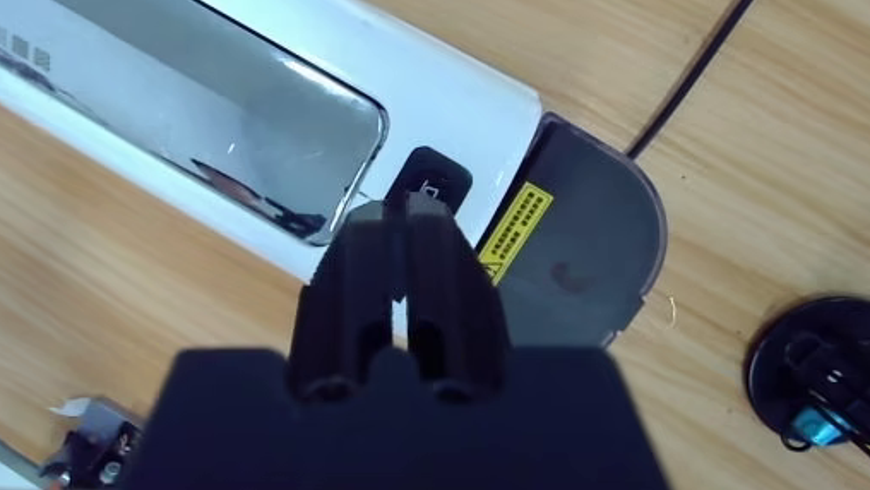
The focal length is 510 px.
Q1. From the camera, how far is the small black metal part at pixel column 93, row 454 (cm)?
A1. It's about 43.6 cm away.

